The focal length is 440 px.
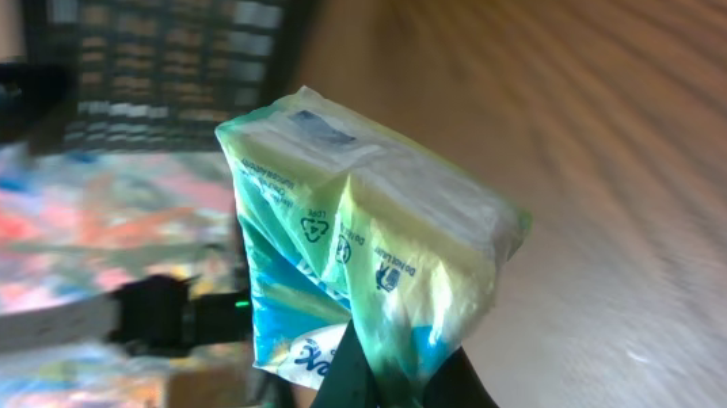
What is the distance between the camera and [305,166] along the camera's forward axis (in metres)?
0.081

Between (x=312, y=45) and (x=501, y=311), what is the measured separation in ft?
1.289

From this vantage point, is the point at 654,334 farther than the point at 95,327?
No

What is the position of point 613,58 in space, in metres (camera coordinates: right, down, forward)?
(0.108, -0.062, 0.181)

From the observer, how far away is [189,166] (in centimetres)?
108.7

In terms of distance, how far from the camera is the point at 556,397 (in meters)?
0.199

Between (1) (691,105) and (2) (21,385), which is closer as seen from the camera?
(1) (691,105)

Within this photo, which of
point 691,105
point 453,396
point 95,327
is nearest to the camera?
point 453,396

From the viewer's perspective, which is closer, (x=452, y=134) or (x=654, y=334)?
(x=654, y=334)

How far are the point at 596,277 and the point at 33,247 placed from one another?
1.290 m

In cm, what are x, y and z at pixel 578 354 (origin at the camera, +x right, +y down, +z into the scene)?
(9.4, 6.6, 19.0)

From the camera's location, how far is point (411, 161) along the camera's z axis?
85mm

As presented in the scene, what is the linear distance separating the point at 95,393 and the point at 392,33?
1791 millimetres

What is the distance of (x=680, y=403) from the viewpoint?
15.3 centimetres

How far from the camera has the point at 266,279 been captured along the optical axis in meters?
0.100

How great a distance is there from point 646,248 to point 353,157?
14.2cm

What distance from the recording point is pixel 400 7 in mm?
340

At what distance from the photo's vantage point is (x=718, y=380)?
5.64 inches

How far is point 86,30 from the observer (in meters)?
0.420

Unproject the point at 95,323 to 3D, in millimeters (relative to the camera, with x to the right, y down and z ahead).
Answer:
(-293, 131, 497)

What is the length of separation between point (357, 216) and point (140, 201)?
1.175 meters

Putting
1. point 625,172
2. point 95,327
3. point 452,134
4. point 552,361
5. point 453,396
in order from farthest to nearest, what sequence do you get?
point 95,327, point 452,134, point 552,361, point 625,172, point 453,396

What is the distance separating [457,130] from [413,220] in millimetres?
211
